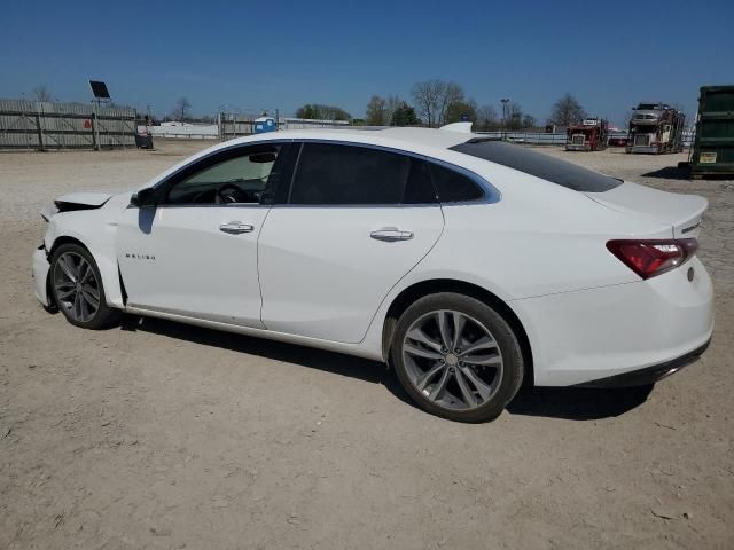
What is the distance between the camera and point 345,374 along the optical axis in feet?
13.3

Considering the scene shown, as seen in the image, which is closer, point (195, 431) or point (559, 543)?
point (559, 543)

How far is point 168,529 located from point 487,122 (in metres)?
69.4

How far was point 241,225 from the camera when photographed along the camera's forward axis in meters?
3.84

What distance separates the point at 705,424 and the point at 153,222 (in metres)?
3.77

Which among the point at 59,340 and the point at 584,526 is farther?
the point at 59,340

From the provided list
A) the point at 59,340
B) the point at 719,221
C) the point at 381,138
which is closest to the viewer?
the point at 381,138

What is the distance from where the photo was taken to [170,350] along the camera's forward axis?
176 inches

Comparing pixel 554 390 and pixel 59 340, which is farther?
pixel 59 340

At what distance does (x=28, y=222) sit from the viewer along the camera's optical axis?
960 cm

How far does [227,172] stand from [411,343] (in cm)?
218

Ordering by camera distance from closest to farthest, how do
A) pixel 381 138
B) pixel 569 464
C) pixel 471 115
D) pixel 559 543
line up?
pixel 559 543, pixel 569 464, pixel 381 138, pixel 471 115

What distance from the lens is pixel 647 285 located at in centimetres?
285

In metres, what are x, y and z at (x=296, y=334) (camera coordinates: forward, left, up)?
(3.83, 0.46, -0.38)

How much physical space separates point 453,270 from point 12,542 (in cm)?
236

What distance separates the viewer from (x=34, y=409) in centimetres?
352

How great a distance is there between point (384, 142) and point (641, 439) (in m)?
2.22

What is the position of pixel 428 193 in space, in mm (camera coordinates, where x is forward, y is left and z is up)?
(3396, -353, 471)

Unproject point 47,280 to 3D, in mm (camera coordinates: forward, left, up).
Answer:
(5008, 2708, -44)

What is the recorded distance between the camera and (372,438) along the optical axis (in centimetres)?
325

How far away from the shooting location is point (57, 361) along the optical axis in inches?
165

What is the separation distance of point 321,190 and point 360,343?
3.23 feet

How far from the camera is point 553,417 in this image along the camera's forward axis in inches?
136
